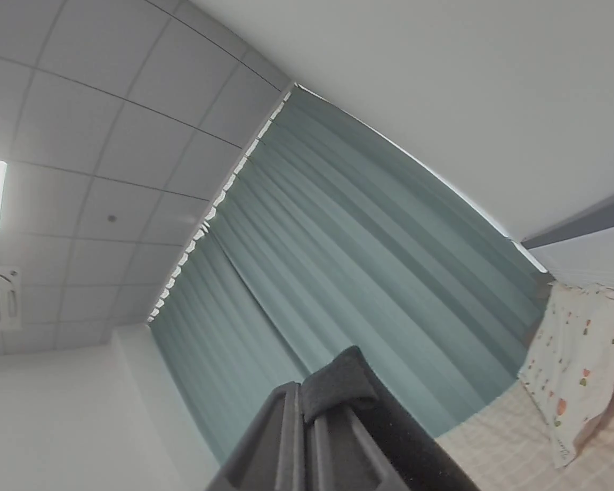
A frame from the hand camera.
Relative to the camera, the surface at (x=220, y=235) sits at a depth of 101 in.
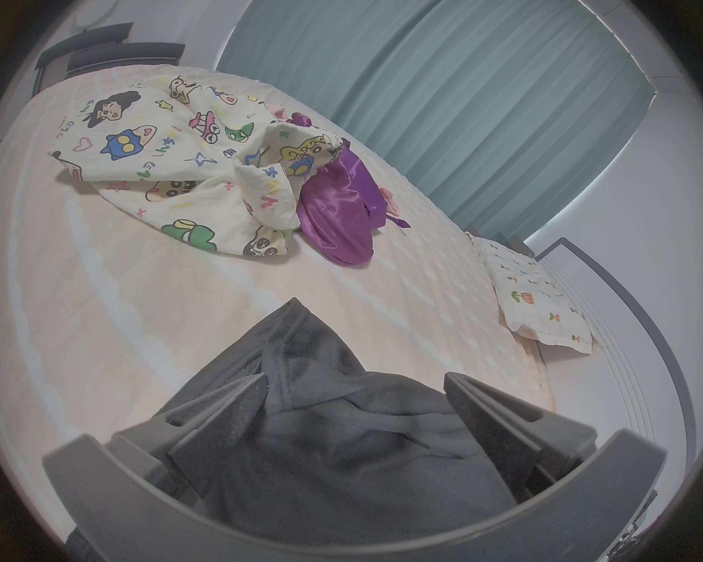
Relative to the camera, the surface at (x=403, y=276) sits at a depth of 11 in.
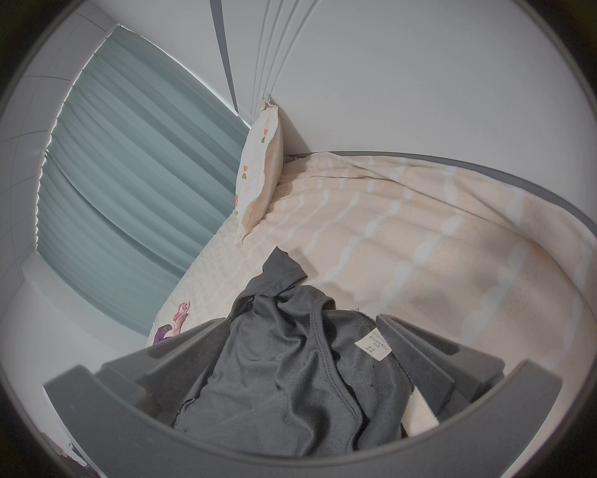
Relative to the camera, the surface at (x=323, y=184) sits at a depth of 14 in.
